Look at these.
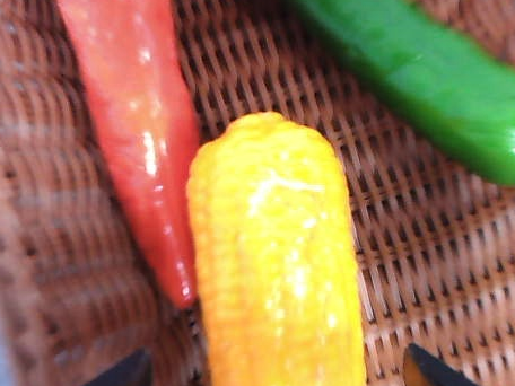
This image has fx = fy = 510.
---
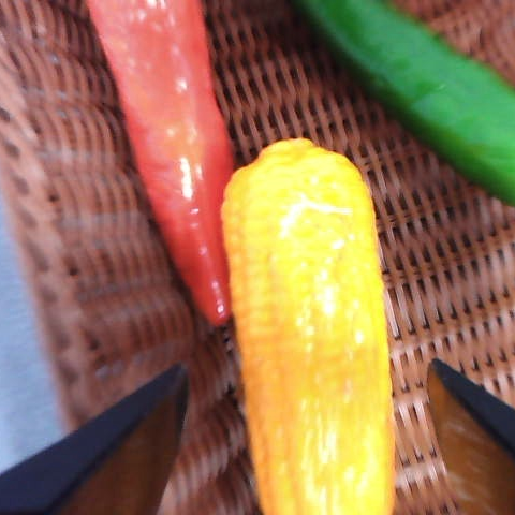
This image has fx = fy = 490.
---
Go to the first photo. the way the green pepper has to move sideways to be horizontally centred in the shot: left.
